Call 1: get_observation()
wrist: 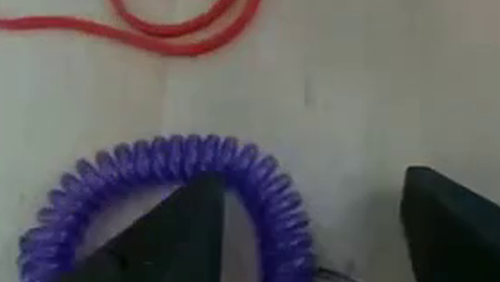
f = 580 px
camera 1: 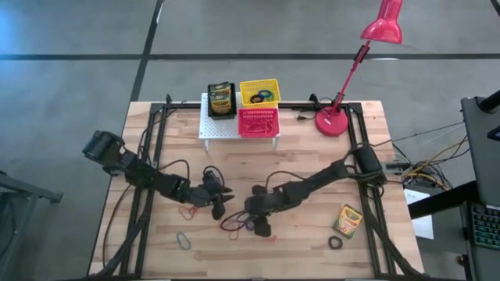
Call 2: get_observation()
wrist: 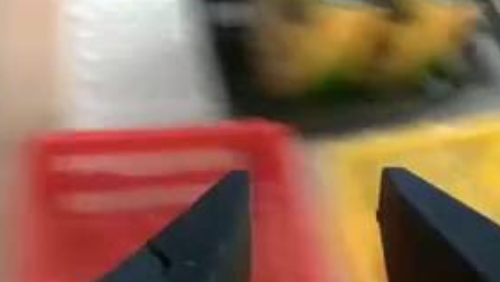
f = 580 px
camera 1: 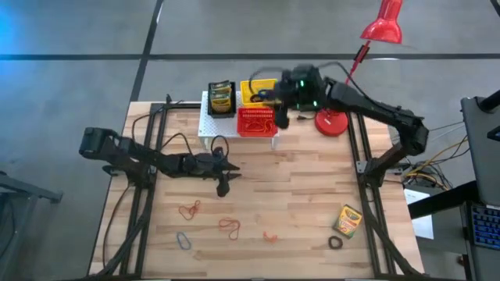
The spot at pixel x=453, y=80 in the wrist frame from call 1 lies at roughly 11.4 centimetres from the camera.
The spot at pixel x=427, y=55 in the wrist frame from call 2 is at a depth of 29.4 centimetres.
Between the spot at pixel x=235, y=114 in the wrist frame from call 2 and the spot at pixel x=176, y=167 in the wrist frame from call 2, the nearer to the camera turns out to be the spot at pixel x=176, y=167 in the wrist frame from call 2.
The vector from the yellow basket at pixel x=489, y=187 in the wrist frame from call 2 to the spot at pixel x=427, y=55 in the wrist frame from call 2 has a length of 7.8 centimetres.
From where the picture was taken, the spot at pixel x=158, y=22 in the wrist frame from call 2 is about 35.7 centimetres away.
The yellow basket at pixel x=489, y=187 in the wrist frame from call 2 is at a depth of 30.5 centimetres.
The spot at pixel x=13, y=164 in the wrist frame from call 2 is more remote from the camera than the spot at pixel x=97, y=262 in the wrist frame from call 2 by 16.7 centimetres.
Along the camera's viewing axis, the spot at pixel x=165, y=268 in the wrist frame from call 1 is 7.0 centimetres out.
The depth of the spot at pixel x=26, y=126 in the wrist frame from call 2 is 45.8 centimetres.
